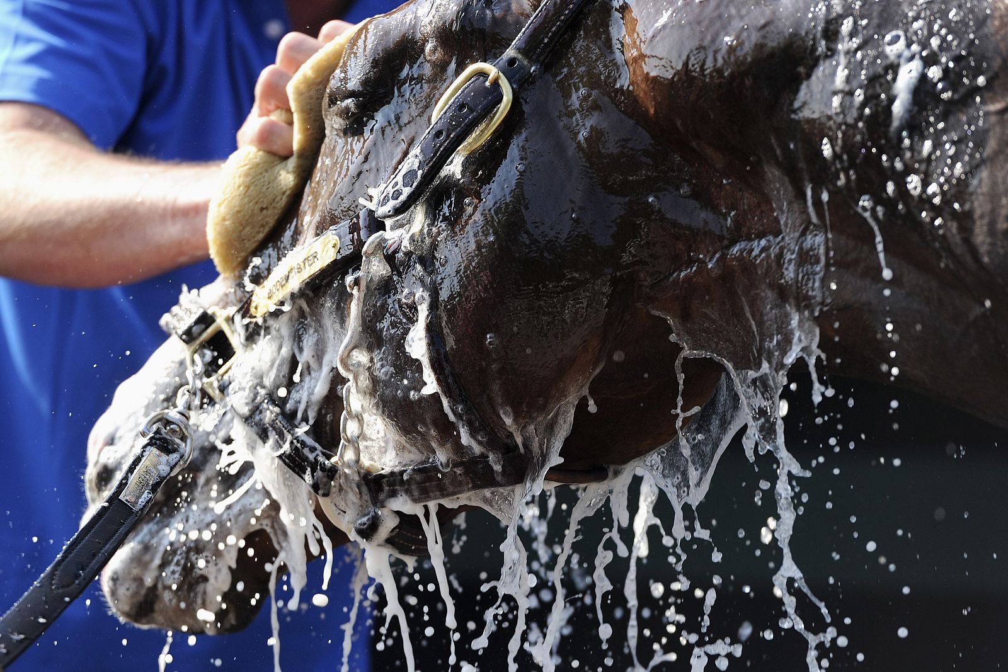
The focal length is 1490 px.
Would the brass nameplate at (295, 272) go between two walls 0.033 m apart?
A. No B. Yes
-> B. Yes
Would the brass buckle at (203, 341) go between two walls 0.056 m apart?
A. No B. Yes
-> B. Yes
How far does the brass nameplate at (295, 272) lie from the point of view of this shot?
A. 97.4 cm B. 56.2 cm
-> A. 97.4 cm
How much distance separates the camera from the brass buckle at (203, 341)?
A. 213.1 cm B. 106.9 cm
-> B. 106.9 cm
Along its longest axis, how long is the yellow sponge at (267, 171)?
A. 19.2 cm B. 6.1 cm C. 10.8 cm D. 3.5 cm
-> A. 19.2 cm
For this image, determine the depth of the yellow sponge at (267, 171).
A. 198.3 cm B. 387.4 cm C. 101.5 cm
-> C. 101.5 cm
